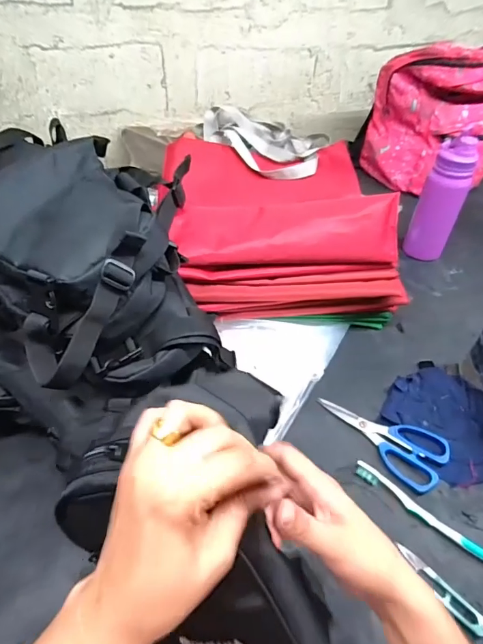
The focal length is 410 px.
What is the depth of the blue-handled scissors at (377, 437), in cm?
56.0
